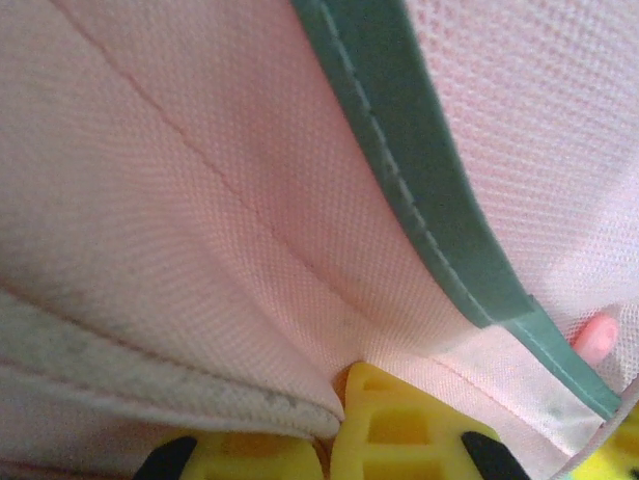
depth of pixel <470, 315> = 9.2 centimetres.
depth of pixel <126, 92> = 6.1 centimetres.
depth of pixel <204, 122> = 6.6 centimetres.
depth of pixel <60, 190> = 5.2 centimetres.
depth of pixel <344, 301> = 8.8 centimetres.
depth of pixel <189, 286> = 6.3 centimetres.
